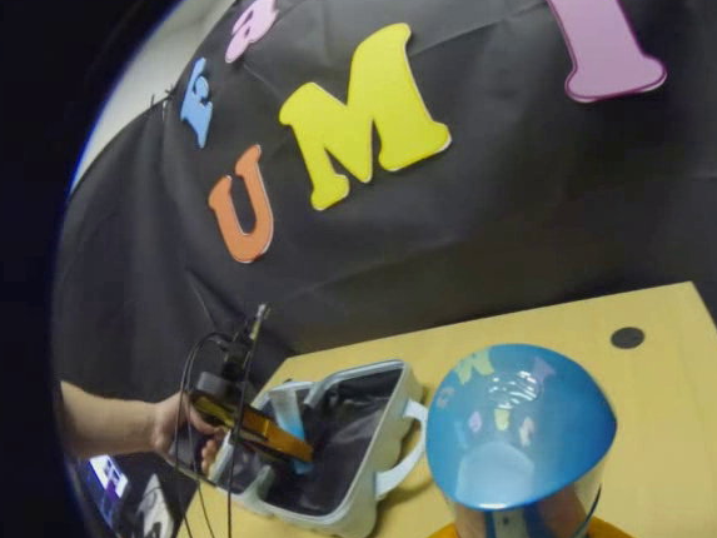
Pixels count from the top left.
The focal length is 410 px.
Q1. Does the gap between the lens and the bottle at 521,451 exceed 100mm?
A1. Nope

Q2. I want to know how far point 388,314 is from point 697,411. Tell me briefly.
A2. Straight line: 729mm.

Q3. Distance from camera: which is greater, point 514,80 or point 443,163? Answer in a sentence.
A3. That would be point 443,163.

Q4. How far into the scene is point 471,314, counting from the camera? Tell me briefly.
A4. Approximately 881mm.

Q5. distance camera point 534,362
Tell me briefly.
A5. Estimated at 68mm.

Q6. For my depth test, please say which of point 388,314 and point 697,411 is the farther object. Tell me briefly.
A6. point 388,314

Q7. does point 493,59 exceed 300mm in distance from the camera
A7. Yep

